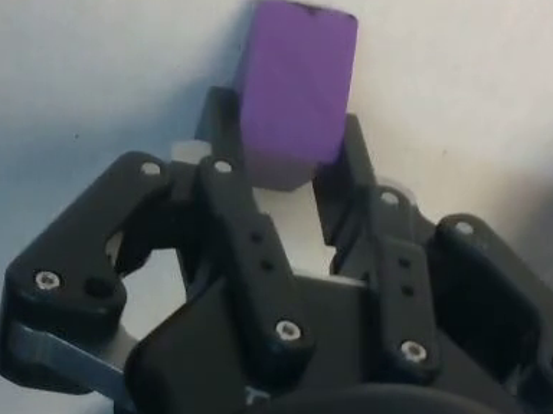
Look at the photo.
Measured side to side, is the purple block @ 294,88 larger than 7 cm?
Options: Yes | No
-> No
